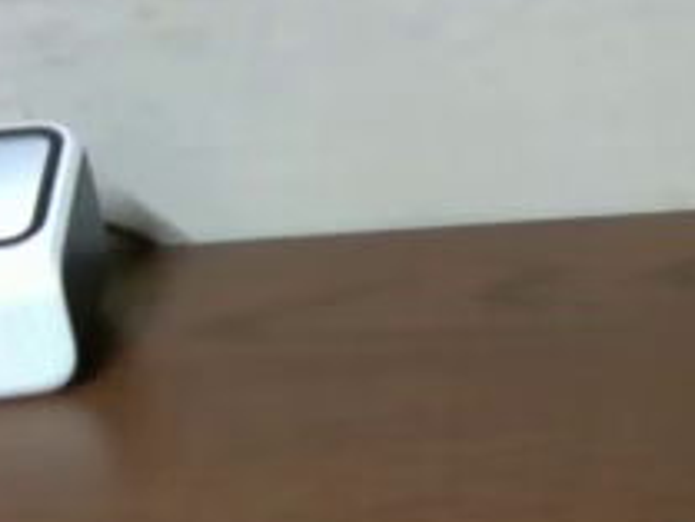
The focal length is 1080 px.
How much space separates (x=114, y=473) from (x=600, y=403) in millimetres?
194

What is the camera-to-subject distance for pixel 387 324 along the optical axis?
1.724ft

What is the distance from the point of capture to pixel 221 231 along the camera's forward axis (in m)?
0.640

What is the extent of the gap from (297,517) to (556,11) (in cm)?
30.4

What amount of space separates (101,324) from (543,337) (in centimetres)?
22.0

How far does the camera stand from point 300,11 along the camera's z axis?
0.583 m

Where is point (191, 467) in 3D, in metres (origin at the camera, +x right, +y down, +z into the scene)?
(-0.059, 0.081, 0.441)

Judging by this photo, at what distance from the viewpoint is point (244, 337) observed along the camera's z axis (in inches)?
20.93

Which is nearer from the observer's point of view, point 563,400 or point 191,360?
point 563,400

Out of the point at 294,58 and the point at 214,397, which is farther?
the point at 294,58

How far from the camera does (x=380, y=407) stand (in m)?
0.458

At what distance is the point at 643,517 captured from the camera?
0.366m

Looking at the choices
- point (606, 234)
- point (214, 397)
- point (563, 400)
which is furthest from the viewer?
point (606, 234)

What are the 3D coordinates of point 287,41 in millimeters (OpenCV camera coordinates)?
(-27, -112, 591)

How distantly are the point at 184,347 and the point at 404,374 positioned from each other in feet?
0.367

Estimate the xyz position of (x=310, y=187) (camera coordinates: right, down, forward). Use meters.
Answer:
(-0.017, -0.039, 0.623)

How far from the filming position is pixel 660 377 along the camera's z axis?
0.446 metres

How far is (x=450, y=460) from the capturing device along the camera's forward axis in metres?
0.417

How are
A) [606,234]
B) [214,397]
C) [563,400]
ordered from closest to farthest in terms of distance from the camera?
[563,400]
[214,397]
[606,234]

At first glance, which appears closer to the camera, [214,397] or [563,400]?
[563,400]

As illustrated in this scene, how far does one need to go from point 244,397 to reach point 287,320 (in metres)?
0.069

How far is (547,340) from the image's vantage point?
48.7 cm

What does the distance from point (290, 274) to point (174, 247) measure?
85mm
